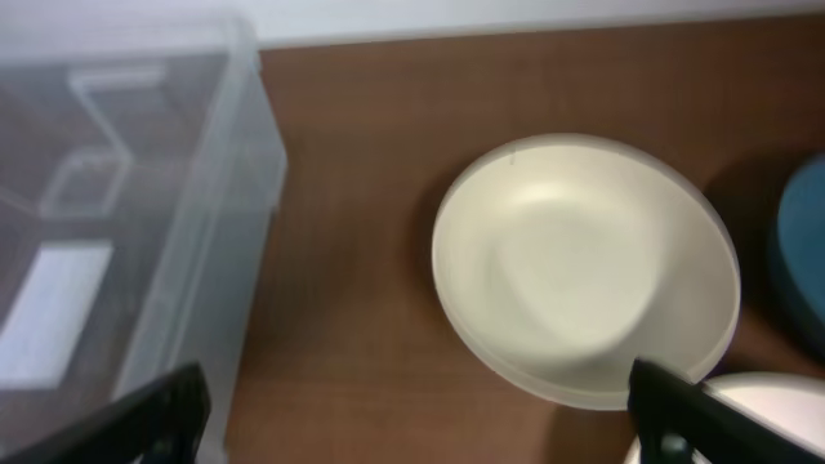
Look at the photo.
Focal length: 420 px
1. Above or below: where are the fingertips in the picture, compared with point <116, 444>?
Above
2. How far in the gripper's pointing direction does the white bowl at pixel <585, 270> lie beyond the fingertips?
Roughly 21.6 cm
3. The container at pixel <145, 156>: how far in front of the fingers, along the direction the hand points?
Roughly 35.0 cm
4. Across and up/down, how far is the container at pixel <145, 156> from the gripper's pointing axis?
Left by 27.6 cm / down by 3.8 cm
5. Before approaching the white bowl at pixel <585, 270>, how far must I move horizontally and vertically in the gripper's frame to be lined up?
Right by 13.8 cm / down by 9.4 cm
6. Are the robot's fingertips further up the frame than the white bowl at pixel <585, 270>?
No
